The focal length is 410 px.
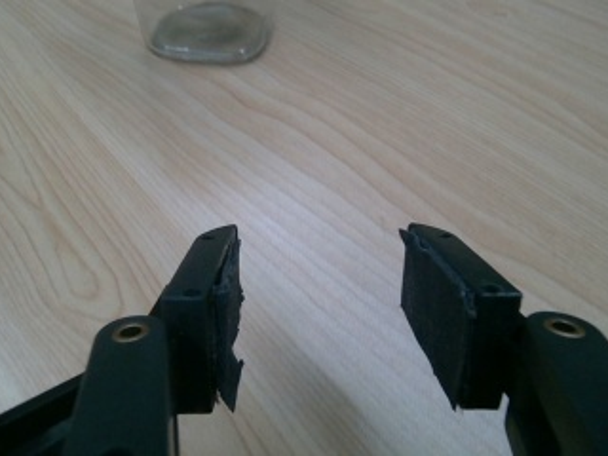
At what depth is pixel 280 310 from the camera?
0.494 ft

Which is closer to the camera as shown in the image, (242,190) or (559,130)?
(242,190)

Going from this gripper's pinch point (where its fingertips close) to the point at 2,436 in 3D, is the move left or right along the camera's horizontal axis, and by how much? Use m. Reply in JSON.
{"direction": "left", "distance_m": 0.047}

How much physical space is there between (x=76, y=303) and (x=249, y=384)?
0.232ft

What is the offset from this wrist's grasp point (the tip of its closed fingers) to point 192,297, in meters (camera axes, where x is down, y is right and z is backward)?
(0.005, -0.023, 0.043)

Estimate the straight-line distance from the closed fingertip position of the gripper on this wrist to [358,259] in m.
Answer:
0.06

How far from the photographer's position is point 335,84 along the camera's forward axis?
0.23 meters

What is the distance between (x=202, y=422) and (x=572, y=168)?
0.20m

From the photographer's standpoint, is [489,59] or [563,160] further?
[489,59]

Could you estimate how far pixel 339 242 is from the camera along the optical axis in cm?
16.9

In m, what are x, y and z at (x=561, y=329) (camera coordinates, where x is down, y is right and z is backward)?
(0.017, 0.042, -0.069)

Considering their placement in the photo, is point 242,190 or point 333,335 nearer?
point 333,335

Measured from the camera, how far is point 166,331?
2.65 inches

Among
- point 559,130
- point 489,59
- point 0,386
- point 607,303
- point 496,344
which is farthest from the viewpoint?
point 489,59

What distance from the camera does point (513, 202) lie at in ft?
0.61

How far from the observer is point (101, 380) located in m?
0.06

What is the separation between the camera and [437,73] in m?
0.24

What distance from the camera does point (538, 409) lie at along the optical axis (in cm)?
6.5

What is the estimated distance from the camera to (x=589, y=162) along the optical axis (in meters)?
0.20

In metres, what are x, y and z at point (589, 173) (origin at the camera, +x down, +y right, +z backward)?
(-0.026, 0.134, -0.198)

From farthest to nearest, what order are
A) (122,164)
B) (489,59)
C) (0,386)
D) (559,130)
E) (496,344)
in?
(489,59)
(559,130)
(122,164)
(0,386)
(496,344)

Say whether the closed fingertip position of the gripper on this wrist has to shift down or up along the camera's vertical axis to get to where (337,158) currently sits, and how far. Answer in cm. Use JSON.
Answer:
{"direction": "up", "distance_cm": 3.9}

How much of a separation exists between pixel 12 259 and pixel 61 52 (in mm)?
144

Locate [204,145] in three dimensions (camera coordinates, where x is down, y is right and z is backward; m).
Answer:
(-0.040, -0.048, -0.197)

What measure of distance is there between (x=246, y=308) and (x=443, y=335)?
0.09m

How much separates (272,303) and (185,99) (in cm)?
12.6

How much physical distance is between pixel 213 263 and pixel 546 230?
15.4 centimetres
